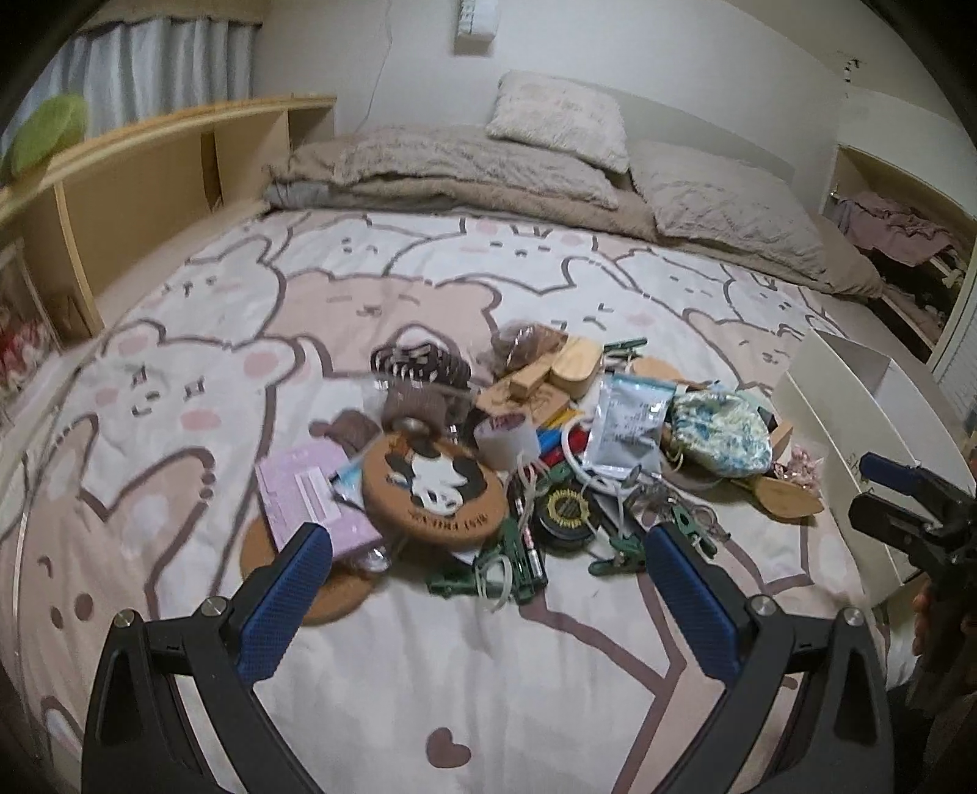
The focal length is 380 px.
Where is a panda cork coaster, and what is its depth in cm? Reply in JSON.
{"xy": [428, 486], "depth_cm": 22.8}
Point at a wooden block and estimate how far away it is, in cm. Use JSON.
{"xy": [530, 376], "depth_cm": 33.4}
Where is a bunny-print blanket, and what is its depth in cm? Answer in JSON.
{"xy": [574, 690], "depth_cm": 17.3}
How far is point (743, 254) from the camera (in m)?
0.771
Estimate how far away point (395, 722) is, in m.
0.149
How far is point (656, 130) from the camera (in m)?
0.891
